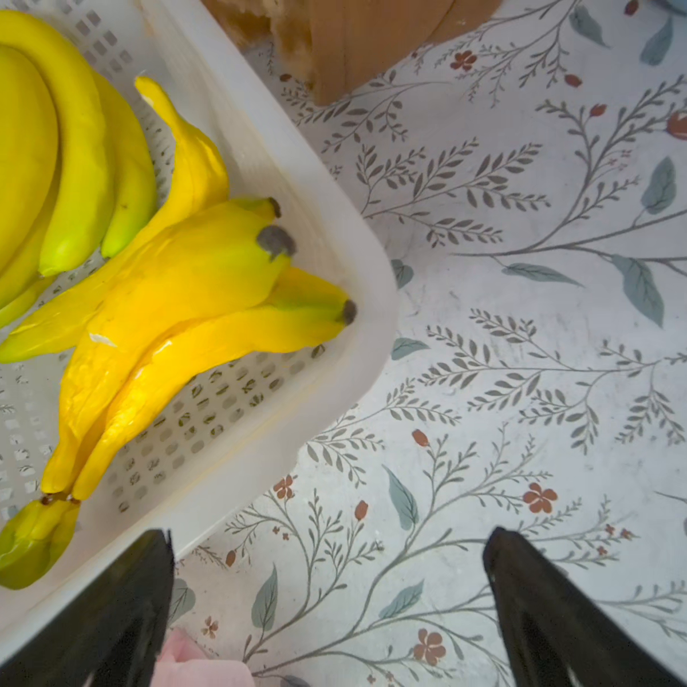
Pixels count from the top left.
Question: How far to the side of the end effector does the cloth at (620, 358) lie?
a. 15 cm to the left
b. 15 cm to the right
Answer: b. 15 cm to the right

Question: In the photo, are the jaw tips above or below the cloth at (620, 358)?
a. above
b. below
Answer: b. below

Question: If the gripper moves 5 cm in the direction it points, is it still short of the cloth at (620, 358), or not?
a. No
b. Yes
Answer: b. Yes

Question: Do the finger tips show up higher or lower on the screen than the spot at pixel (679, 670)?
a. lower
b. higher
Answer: b. higher

